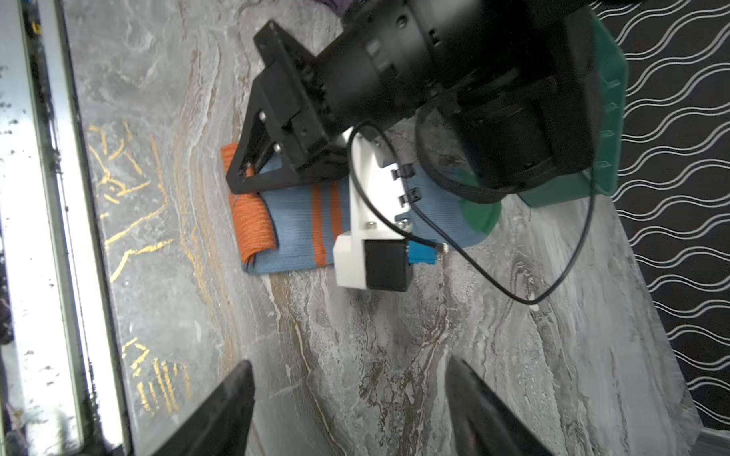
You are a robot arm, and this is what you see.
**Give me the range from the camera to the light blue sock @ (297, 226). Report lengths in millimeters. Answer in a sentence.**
Seen from the camera, the light blue sock @ (297, 226) lies at a depth of 220 mm.

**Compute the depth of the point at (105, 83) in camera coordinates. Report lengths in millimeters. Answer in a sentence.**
The camera is separated from the point at (105, 83) by 183 mm.

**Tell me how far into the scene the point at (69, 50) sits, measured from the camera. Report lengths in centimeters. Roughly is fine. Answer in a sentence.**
The z-distance from the camera to the point at (69, 50) is 18 cm.

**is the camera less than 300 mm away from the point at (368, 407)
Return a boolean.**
True

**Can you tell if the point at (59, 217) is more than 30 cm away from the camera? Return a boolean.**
False

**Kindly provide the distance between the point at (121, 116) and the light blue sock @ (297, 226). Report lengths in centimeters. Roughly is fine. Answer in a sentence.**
As the crow flies, the point at (121, 116) to the light blue sock @ (297, 226) is 14 cm.

